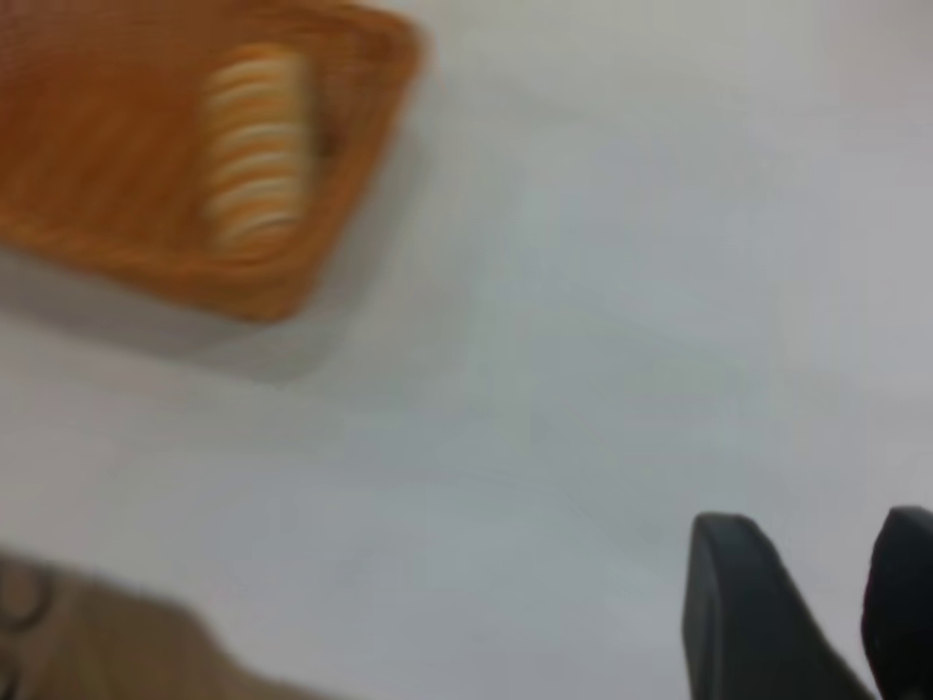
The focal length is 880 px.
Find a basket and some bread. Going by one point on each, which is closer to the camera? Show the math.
Basket: at (102, 169), depth ≈ 54.4 cm
Bread: at (261, 145), depth ≈ 48.6 cm
Compare the depths: 48.6 < 54.4
Answer: bread
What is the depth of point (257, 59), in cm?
51.1
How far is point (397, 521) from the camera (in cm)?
44.1
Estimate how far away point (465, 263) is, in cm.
52.7
